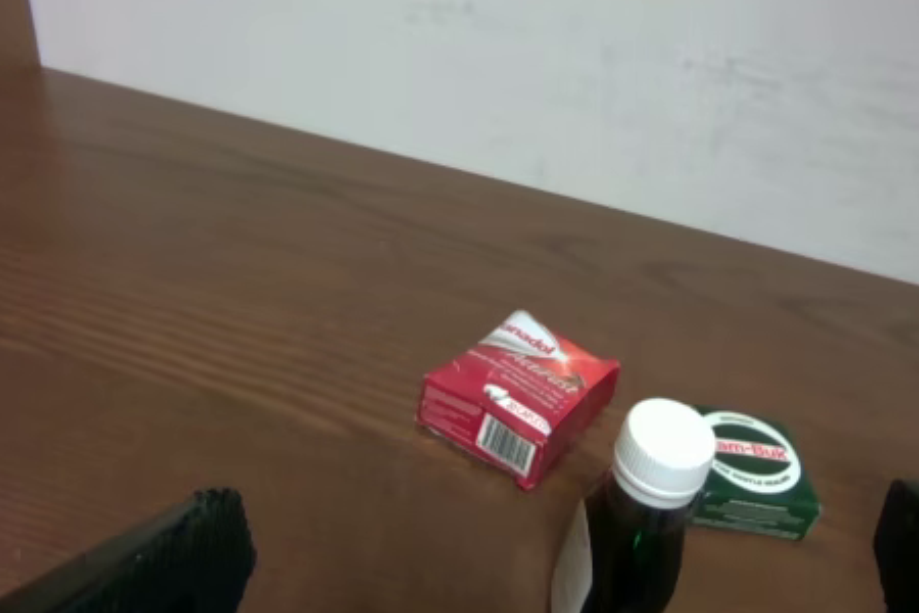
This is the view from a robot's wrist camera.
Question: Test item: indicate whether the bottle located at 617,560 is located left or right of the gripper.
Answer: right

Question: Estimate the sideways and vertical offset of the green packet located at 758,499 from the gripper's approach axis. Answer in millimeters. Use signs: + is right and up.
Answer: [100, -158]

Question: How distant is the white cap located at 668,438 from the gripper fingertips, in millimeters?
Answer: 116

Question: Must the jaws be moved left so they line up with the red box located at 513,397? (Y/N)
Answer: Y.

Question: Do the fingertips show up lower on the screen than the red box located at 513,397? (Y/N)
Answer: Y.

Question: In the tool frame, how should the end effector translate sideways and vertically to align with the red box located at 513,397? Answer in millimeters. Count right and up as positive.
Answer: [-17, -117]

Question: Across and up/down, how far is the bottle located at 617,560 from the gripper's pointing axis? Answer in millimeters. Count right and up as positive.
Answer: [23, -104]

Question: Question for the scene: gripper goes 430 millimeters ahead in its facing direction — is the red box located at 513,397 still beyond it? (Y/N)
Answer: N.

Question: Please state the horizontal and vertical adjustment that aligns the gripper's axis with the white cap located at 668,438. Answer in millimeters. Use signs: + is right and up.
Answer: [37, -60]

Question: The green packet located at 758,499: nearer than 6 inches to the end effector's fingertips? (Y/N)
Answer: N.

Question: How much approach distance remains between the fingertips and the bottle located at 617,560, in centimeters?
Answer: 8.4

